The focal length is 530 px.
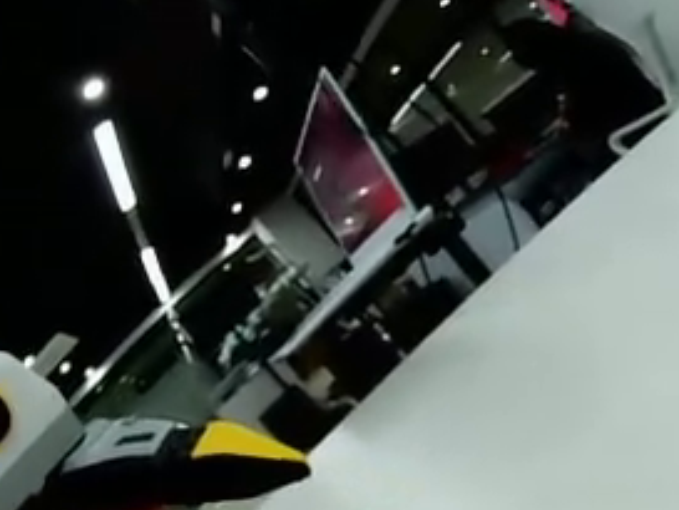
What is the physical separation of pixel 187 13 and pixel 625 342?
2.909 meters

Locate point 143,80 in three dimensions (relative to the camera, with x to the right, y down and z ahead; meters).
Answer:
(-1.109, -1.064, 2.771)

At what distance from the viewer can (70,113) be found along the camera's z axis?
2.524 m

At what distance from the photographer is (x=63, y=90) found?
234.8cm

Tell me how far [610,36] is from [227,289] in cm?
292.3

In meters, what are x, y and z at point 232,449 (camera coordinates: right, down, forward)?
(-0.042, 0.072, 0.189)

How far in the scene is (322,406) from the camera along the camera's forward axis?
134.09 inches

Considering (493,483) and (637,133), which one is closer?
(493,483)

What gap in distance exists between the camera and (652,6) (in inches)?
62.36

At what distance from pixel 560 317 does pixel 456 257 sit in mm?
417

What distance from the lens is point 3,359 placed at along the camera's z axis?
0.670 ft

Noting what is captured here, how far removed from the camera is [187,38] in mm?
2760

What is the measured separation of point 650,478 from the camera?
154mm

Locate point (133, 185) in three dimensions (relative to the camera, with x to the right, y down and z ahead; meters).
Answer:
(-1.285, -0.509, 3.147)

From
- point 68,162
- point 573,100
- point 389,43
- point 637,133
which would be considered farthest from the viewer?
point 389,43

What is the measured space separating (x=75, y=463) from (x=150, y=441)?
0.044 meters

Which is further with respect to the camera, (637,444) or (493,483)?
(493,483)

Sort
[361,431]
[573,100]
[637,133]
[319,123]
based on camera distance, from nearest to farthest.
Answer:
[361,431] < [319,123] < [637,133] < [573,100]

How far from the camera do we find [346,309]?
25.24 inches

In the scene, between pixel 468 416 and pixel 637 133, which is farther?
pixel 637 133

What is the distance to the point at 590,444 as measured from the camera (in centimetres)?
20.1

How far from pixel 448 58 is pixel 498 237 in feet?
7.490

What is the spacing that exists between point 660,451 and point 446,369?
0.961ft
